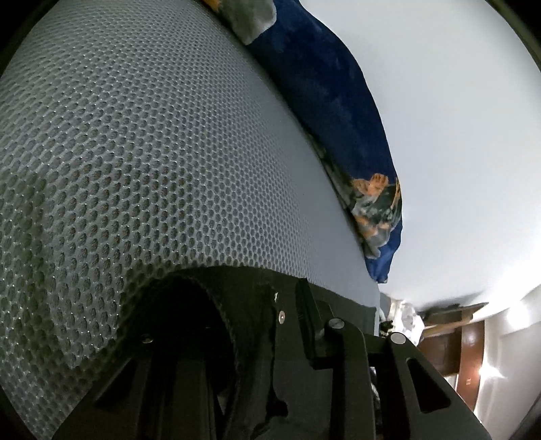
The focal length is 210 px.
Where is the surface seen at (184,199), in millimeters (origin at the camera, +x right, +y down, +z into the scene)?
(-42, -15, 96)

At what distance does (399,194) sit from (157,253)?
16.94 inches

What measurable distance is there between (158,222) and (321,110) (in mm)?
218

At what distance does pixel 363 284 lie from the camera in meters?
0.478

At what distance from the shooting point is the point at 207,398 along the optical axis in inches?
1.66

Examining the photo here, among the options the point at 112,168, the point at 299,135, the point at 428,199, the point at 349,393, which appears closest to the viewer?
the point at 349,393

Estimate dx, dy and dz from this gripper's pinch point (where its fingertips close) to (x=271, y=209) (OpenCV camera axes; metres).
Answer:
(0.001, -0.051, 0.033)

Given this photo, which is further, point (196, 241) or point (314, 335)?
point (196, 241)

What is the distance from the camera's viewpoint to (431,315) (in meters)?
1.272

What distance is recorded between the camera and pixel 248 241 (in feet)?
0.440

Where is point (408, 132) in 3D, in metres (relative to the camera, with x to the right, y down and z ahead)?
(0.265, -0.185, 0.301)

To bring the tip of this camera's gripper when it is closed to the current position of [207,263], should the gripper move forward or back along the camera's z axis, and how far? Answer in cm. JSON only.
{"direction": "back", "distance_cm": 2.8}

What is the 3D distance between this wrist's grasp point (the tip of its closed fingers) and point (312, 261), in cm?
9.7

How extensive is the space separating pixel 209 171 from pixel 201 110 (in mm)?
42

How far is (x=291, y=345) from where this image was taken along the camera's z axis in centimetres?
7.0

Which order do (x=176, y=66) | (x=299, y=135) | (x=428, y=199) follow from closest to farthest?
(x=176, y=66) < (x=299, y=135) < (x=428, y=199)

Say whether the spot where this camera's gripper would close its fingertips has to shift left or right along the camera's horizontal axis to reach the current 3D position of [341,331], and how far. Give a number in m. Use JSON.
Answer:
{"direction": "right", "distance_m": 0.028}

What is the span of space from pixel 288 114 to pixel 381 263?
0.473 meters

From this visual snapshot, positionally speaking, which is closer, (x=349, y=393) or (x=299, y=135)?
(x=349, y=393)

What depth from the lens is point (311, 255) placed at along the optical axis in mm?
217

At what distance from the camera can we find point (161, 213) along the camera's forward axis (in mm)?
84

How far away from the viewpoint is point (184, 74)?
0.098 metres

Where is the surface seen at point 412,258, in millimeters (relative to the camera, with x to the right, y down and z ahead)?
(566, 114, 685)

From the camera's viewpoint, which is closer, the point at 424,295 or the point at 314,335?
the point at 314,335

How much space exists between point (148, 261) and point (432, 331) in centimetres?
289.8

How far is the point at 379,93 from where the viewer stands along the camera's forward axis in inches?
10.09

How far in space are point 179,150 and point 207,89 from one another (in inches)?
2.31
